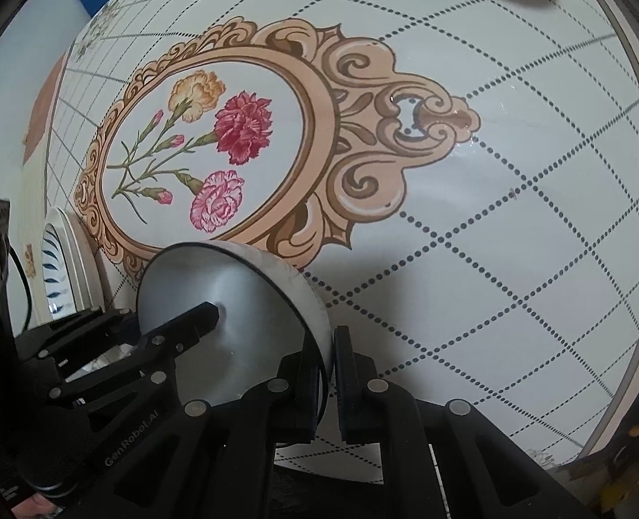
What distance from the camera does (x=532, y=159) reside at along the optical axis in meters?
0.101

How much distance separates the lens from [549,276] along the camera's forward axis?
110 millimetres

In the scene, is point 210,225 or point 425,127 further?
point 210,225

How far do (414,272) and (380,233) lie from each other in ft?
0.089

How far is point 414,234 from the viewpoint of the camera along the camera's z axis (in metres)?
0.130

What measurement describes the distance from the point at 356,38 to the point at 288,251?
0.135 meters

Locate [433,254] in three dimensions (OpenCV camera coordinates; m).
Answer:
(0.059, -0.003, 0.129)

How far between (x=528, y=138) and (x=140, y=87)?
300 mm

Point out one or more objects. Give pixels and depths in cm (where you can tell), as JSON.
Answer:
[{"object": "bowl", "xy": [224, 316], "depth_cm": 15.7}, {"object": "plate", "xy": [60, 265]}]

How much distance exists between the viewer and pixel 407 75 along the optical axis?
0.112 meters

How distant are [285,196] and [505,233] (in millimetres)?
123

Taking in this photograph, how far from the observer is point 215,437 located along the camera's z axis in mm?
60

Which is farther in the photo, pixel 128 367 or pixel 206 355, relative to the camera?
pixel 206 355

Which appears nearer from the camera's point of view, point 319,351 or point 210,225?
point 319,351

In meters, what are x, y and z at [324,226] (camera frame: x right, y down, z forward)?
(0.002, -0.018, 0.143)

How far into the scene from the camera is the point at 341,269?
14.5 cm

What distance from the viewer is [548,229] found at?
0.105 metres

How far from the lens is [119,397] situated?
0.231ft
